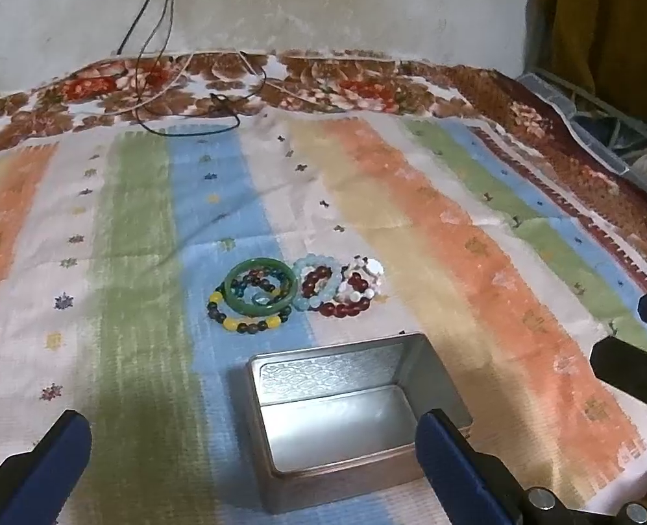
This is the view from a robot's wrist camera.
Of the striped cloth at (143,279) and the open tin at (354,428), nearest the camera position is the open tin.
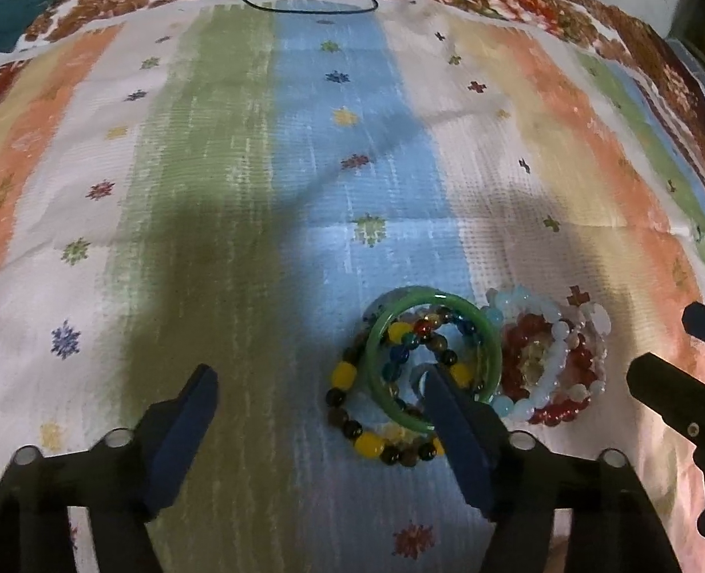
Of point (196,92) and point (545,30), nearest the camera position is point (196,92).
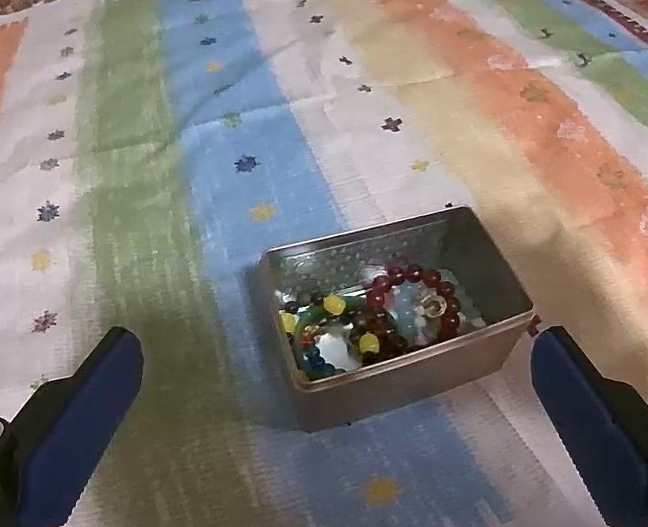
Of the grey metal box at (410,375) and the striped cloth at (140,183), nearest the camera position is the grey metal box.
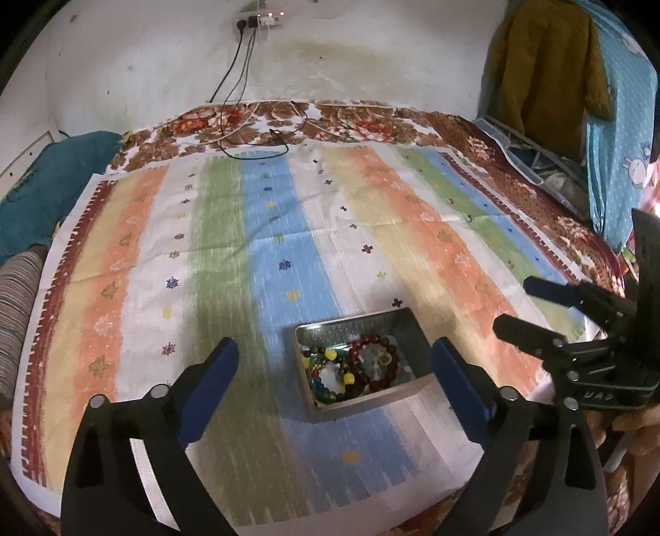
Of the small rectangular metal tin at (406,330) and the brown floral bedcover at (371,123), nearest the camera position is the small rectangular metal tin.
